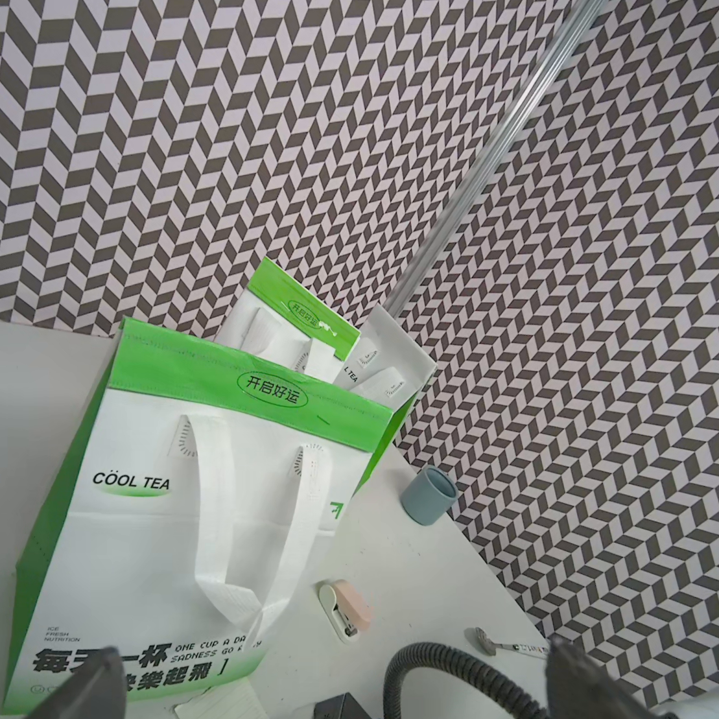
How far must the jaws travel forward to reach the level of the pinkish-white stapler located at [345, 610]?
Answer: About 11.2 inches, forward only.
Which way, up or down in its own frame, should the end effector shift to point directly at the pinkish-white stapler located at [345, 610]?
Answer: It's down.
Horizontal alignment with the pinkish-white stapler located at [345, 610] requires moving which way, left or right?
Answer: My answer: right.
